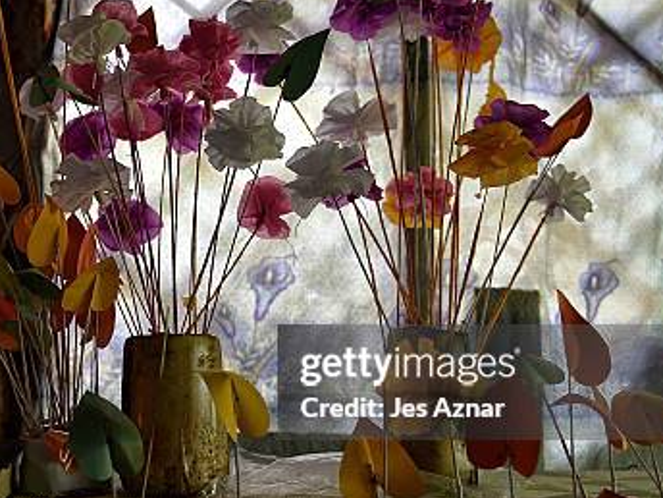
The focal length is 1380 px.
The 3D distance between pixel 401,207 and the metal vase at pixel 174,414 comes to 41 cm.
Straight-line distance, pixel 184,76 to pixel 178,442: 42 cm.
The metal vase at pixel 174,414 appears at a camera distance of 159 cm.
As far as I can tell, pixel 184,76 is 150 cm from the camera.
The depth of pixel 401,207 is 175 cm.
The camera sees pixel 137,228 at a depth of 166 cm.
Pixel 178,442 lies at roughly 159 cm from the camera.
